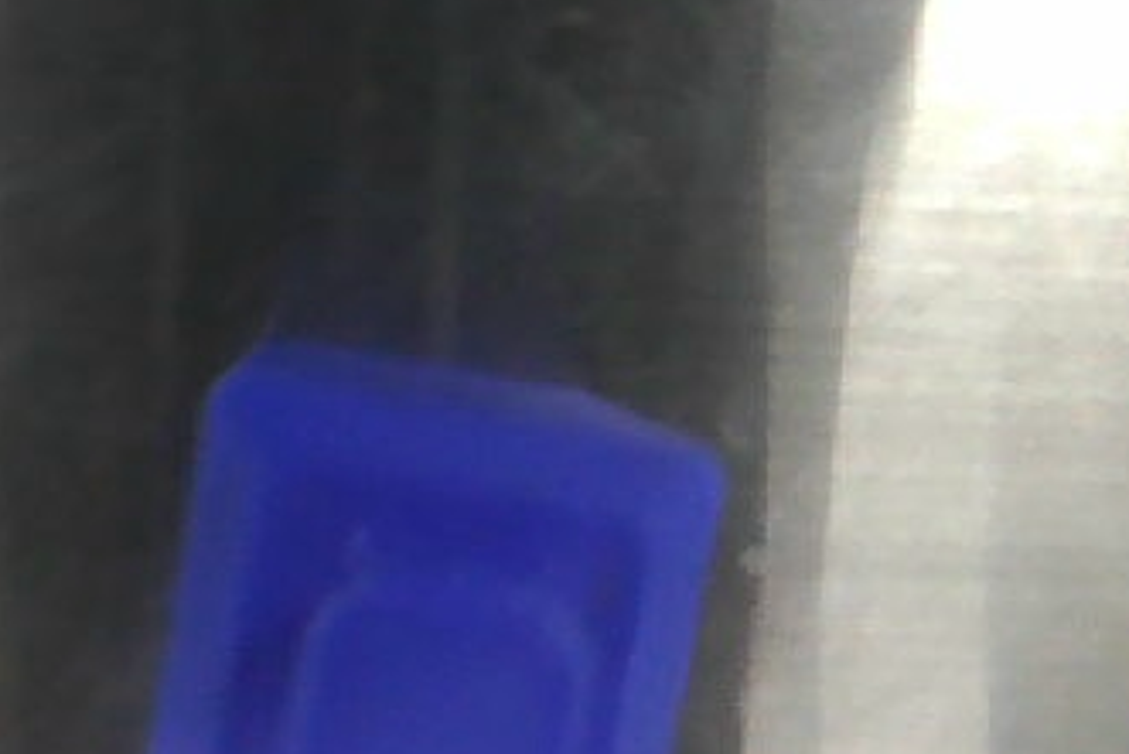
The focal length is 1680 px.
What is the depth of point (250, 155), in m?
0.207
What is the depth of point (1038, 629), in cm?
21.7
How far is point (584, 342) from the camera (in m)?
0.211
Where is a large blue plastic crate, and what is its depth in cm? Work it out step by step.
Location: (441, 605)
Edge pixels: (180, 606), (684, 690)
Size in pixels = √((684 − 180)² + (690 − 606)²) = 511 px
Real size ≈ 4.9 cm
Distance = focal length × real size ÷ size in pixels = 1680 × 4.9 ÷ 511 = 16.1 cm
